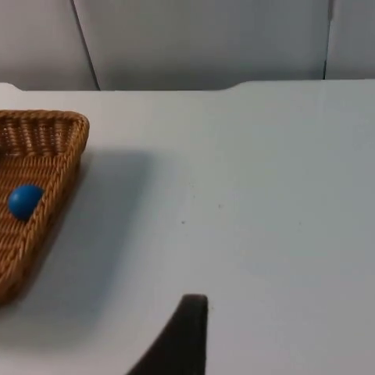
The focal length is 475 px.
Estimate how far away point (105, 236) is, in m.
0.555
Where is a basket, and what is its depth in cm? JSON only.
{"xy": [51, 206], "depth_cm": 51.2}
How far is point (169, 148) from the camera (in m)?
0.681
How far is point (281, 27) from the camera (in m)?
0.779
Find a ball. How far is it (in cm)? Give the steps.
Location: (24, 200)
Edge pixels: (14, 217), (32, 184)
Span in the image = √((32 − 14)² + (217 − 184)²) = 38 px
Actual span ≈ 4.5 cm
Depth = focal length × actual span / span in the image = 475 × 4.5 / 38 = 56.2 cm
